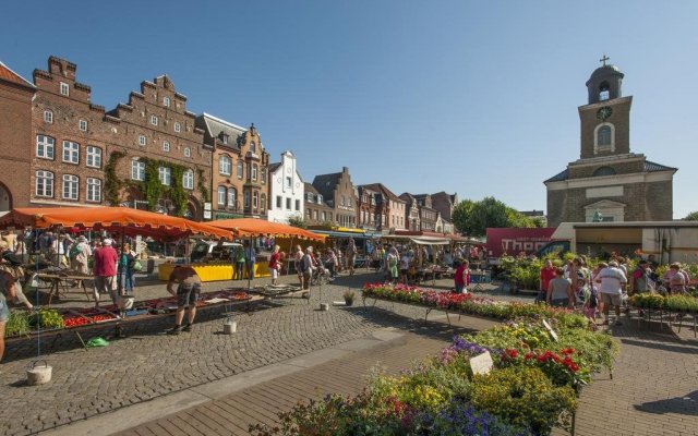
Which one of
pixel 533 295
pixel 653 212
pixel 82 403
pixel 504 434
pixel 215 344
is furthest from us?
pixel 653 212

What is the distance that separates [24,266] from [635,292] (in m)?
22.3

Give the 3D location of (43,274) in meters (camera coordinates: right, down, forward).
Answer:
(-9.50, 1.74, 11.94)

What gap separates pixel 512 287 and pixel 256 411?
1540 cm

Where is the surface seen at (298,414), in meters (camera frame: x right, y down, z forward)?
(-0.43, 1.66, 3.24)

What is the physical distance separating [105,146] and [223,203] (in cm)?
1258

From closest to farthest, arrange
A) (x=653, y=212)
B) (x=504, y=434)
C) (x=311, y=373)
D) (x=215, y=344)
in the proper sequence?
(x=504, y=434) → (x=311, y=373) → (x=215, y=344) → (x=653, y=212)

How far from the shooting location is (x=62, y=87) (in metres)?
28.1

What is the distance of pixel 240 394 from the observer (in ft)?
18.3

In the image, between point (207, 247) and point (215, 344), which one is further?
point (207, 247)

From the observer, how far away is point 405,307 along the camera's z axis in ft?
42.8

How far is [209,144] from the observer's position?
4031cm

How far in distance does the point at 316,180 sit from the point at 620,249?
156 feet

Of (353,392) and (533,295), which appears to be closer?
(353,392)

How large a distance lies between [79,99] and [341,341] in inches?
1222

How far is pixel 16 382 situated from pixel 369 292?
867 centimetres

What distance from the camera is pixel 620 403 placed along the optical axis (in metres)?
5.46

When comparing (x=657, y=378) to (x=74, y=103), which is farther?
(x=74, y=103)

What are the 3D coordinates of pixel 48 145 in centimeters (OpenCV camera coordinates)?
(-2154, -520, 2755)

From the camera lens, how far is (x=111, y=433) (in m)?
4.38

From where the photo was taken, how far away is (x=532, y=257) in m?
19.9

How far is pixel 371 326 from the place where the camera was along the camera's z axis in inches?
404

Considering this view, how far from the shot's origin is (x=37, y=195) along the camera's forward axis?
27.0m
